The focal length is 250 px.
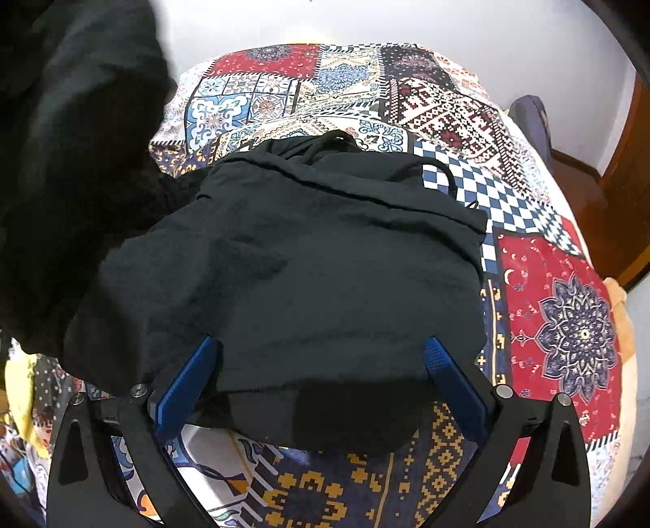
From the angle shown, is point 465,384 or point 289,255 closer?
point 465,384

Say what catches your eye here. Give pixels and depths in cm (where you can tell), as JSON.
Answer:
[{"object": "large black garment", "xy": [317, 264], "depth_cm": 12.8}, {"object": "patchwork bedspread", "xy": [560, 317]}]

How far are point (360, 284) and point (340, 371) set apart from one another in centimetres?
4.4

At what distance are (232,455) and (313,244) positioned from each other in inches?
4.88

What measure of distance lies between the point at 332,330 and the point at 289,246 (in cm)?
5.3

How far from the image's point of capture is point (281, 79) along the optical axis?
1.323ft

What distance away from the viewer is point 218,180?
151mm

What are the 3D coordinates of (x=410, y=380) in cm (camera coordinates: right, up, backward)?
(4.3, -5.0, -9.7)

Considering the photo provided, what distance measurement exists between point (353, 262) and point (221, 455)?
126mm

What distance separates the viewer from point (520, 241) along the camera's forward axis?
0.587ft

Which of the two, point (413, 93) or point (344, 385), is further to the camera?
point (413, 93)

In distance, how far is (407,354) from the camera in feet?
0.34

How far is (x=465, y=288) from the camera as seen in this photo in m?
0.12

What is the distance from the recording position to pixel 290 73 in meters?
0.41

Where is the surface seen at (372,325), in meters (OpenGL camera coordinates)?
(0.027, -0.026, -0.111)

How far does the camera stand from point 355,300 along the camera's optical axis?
11.7cm

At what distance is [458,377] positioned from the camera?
0.07 meters
